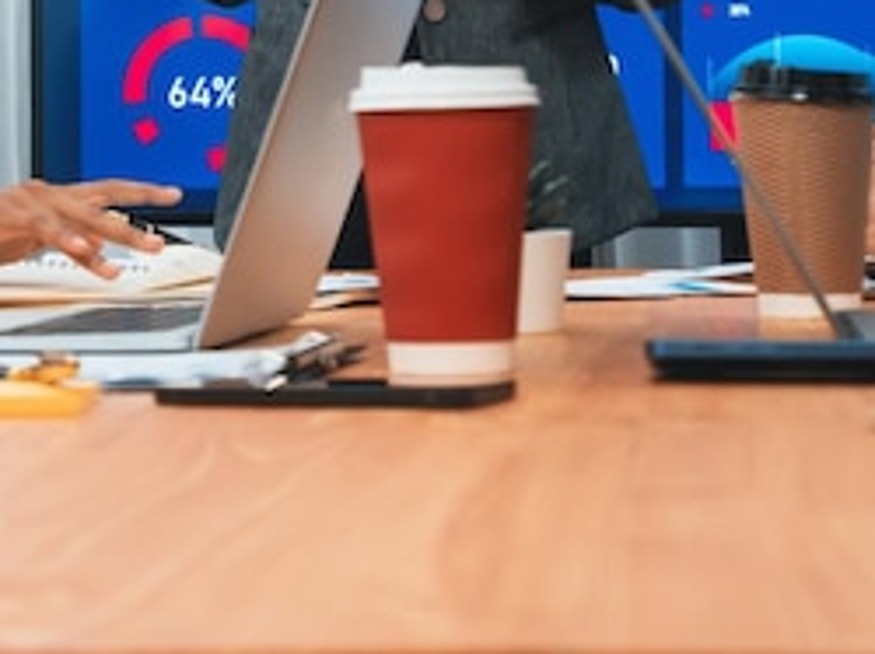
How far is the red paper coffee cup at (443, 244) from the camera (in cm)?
108.8
